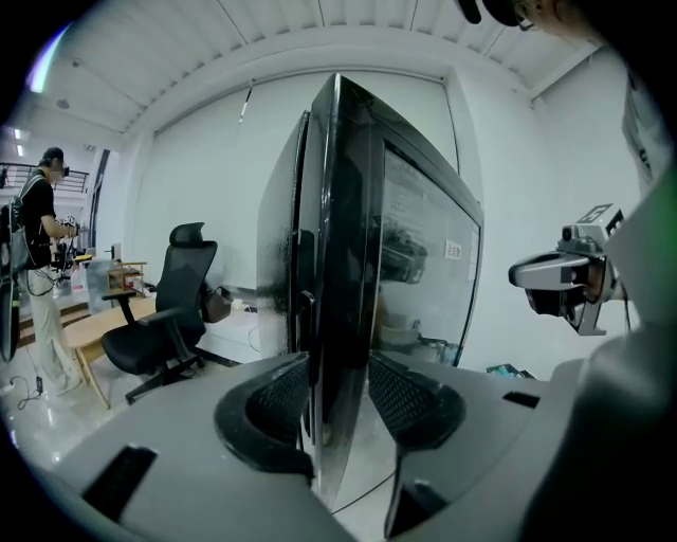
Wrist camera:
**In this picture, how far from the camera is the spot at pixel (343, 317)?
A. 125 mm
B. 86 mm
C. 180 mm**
B

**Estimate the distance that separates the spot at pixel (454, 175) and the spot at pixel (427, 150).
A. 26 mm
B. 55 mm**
B

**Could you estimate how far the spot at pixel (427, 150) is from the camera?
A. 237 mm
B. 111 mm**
B

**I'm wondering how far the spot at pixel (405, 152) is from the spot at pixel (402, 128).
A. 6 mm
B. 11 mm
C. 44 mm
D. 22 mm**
D

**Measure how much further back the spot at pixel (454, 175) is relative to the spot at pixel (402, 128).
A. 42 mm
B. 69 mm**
A

